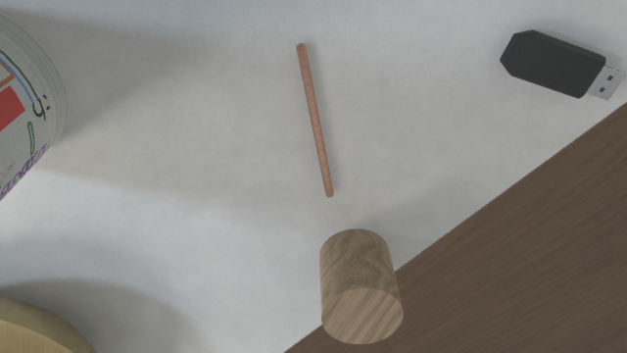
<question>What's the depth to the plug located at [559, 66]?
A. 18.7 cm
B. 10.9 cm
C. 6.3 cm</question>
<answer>A</answer>
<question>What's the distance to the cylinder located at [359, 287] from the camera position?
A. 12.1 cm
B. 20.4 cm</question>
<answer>B</answer>
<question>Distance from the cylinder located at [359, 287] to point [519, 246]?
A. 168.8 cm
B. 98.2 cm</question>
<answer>B</answer>
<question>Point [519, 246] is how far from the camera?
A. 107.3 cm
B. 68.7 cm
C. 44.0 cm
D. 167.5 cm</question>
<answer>A</answer>
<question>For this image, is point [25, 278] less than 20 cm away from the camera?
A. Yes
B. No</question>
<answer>B</answer>
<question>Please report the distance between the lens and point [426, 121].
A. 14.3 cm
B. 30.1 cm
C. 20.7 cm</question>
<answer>C</answer>
